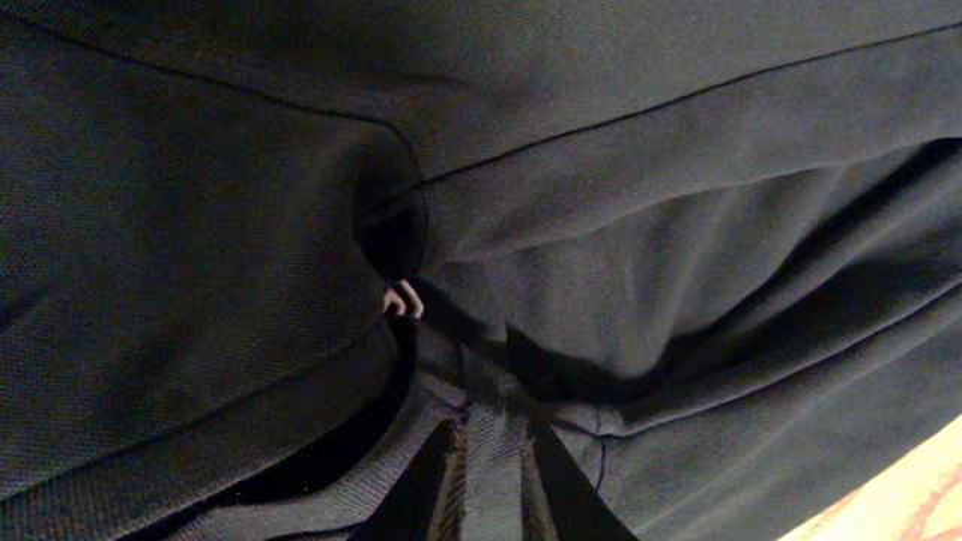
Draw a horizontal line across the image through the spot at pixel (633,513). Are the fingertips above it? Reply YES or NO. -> YES
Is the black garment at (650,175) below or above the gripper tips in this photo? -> above
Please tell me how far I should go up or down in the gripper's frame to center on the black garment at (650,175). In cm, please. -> up: 3.7cm
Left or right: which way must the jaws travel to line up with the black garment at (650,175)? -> right
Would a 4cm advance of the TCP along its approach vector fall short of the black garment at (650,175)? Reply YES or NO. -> YES
